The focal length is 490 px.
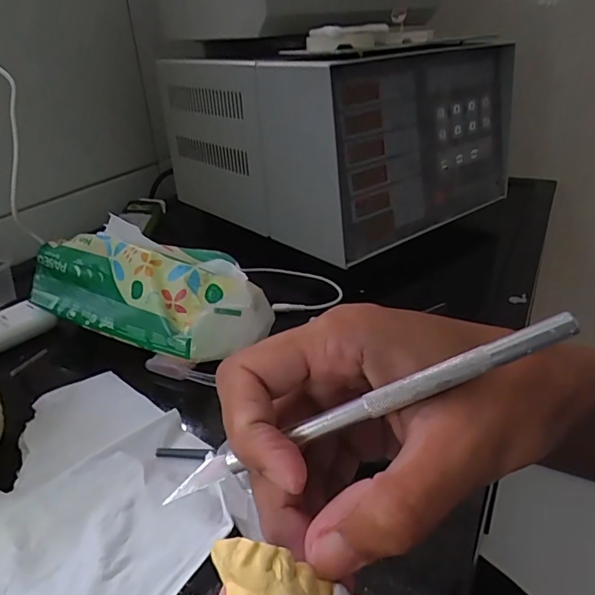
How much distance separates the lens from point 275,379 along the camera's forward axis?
158mm

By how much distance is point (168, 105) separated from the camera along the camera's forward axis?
690 mm

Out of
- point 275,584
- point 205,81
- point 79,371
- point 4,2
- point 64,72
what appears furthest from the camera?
point 64,72

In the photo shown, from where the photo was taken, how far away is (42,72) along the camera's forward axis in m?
0.90

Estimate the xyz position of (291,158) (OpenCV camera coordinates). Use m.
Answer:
(-0.007, -0.150, 0.532)

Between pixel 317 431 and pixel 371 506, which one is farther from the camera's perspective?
pixel 317 431

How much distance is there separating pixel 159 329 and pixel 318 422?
9.13 inches

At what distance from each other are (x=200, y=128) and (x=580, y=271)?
31.51 inches

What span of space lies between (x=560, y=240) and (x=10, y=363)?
36.57 inches

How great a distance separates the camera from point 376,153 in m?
0.52

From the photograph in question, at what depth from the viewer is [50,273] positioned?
1.405 feet

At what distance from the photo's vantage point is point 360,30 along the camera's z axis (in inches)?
18.67

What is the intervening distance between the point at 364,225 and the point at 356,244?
25 mm

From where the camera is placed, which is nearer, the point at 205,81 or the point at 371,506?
the point at 371,506

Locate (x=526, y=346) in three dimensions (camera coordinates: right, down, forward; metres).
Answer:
(0.069, 0.015, 0.149)

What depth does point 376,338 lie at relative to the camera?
0.16 m

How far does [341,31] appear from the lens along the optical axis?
0.47 metres

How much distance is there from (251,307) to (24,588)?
22.4 cm

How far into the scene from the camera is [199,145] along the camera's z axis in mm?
658

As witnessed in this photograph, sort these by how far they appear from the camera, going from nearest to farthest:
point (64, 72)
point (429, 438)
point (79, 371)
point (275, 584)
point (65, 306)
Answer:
point (275, 584) → point (429, 438) → point (65, 306) → point (79, 371) → point (64, 72)

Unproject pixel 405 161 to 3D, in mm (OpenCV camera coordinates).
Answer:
(120, -151, 549)

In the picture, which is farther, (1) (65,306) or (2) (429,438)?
(1) (65,306)

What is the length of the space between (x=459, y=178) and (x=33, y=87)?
800 millimetres
